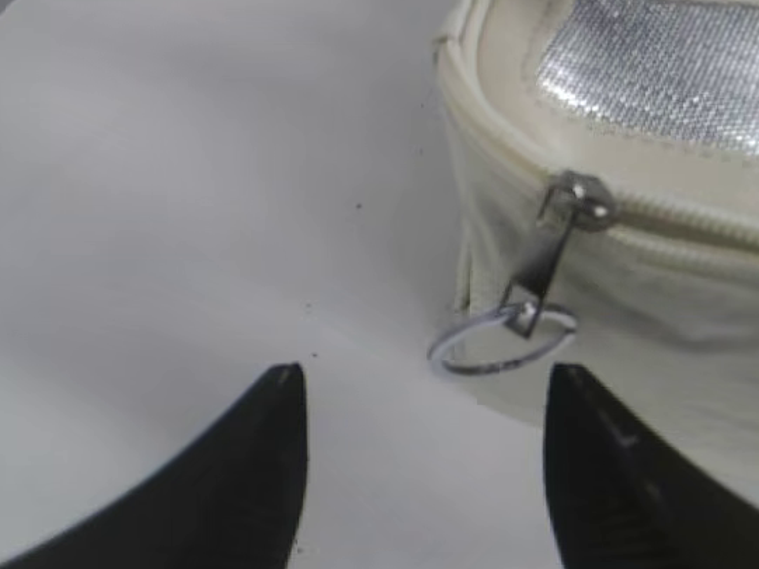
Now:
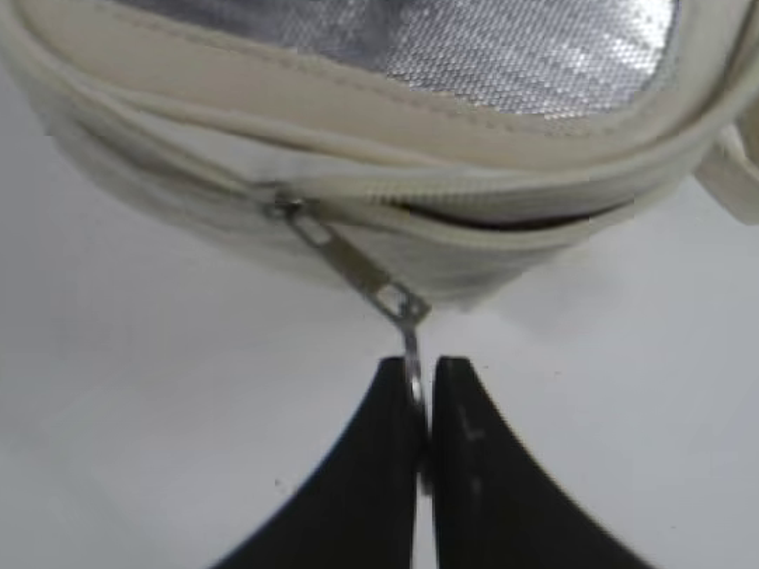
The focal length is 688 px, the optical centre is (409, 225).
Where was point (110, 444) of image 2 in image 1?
out of view
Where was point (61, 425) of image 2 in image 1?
out of view
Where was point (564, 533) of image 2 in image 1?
on the gripper
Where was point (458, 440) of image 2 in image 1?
on the gripper
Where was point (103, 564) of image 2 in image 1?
out of view
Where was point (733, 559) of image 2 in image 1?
out of view
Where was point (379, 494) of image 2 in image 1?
on the gripper
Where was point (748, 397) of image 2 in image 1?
out of view
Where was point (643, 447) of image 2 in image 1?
out of view
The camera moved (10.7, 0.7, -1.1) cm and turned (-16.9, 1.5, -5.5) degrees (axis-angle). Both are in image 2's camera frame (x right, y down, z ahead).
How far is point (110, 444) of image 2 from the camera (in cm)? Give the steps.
In image 1: out of view, so can't triangulate
Depth by eye ~ 23.3 cm
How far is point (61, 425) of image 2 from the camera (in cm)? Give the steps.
In image 1: out of view, so can't triangulate
Depth by eye ~ 23.4 cm
